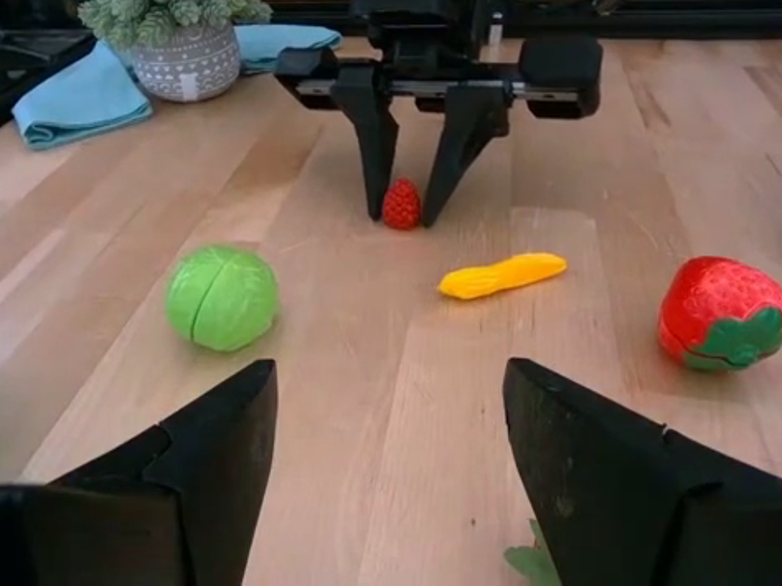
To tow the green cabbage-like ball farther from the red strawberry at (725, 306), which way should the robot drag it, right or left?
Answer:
left
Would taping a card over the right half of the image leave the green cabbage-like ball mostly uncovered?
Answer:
yes
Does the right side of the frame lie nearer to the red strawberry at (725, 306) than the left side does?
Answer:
yes
